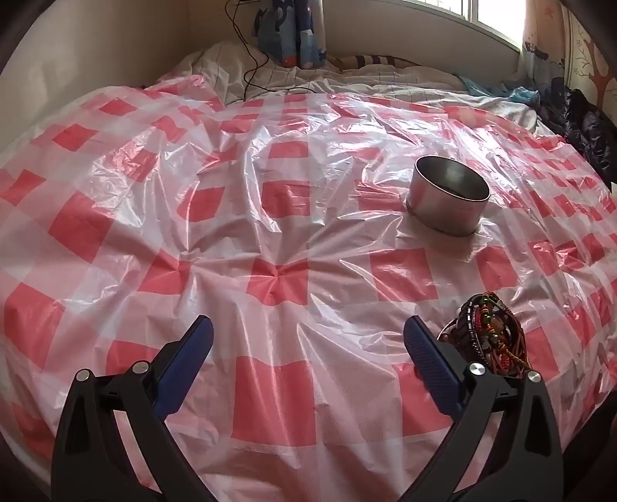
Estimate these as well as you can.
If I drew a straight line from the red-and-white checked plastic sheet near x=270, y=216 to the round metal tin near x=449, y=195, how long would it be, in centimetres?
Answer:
18.7 centimetres
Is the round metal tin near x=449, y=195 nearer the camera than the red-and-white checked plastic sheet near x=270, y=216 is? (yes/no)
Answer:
yes
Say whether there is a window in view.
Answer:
Yes, part of a bright window is visible at the top right.
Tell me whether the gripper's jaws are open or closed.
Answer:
The gripper's jaws are open, with a wide gap between them.
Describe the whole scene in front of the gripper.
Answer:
A bed or similar surface is covered with a shiny, wrinkled checked plastic sheet. A silvery round container and a small bundle of dark and colourful bands or beads rest on the right side. Behind them are rumpled fabrics, a thin black cable, a pale wall and curtains by a window.
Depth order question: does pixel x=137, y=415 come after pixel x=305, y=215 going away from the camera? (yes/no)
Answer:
no
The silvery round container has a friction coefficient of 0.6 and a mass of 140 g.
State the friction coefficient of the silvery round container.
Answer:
It is 0.6.
